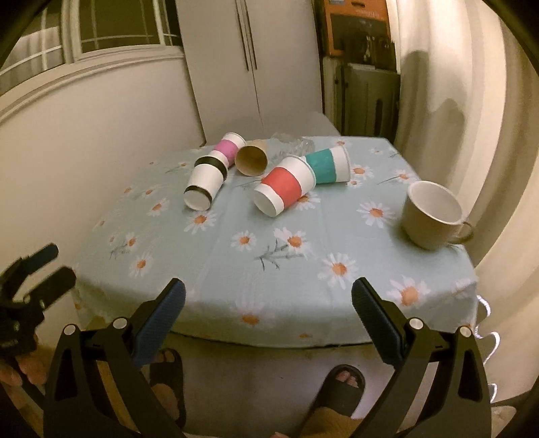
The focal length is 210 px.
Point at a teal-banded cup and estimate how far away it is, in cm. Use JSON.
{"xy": [330, 164], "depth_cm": 34.2}
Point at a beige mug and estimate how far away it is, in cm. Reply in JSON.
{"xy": [433, 221], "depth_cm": 19.9}
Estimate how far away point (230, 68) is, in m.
1.229
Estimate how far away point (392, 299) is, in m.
0.204
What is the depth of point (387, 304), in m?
0.077
